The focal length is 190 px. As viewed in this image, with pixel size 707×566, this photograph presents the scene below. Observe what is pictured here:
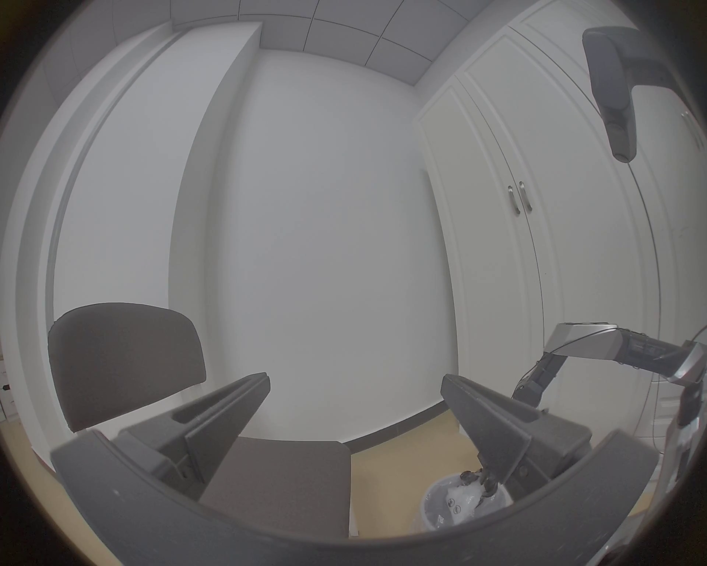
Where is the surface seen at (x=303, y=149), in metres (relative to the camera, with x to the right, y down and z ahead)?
(-0.270, -0.713, 0.863)

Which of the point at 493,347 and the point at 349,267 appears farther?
the point at 349,267

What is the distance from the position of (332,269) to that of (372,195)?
0.48m

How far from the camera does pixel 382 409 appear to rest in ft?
2.79

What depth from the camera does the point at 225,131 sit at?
71.0 centimetres

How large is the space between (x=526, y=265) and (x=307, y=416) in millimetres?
1042

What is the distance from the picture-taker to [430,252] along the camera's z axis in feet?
3.57

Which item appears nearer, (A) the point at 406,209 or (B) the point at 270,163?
(B) the point at 270,163

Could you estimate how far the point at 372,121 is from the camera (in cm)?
108.3

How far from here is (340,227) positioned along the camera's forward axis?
34.95 inches

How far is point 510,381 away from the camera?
553 millimetres

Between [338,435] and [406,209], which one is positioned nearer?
[338,435]

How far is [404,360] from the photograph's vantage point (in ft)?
3.05

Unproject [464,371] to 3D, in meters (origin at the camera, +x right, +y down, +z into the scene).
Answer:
(0.513, 0.410, 0.764)

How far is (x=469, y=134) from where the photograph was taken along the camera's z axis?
61.0 centimetres

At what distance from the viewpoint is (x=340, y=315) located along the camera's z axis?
835 mm

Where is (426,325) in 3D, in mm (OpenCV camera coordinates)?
(405, 233, 1011)

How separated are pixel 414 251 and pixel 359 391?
2.583 feet

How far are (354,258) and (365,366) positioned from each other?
51.2 centimetres

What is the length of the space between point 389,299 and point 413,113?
5.449 ft

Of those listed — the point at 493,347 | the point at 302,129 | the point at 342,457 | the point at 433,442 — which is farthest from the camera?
the point at 302,129

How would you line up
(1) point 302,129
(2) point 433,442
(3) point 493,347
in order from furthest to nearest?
(1) point 302,129 → (2) point 433,442 → (3) point 493,347

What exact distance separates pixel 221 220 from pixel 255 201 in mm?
168
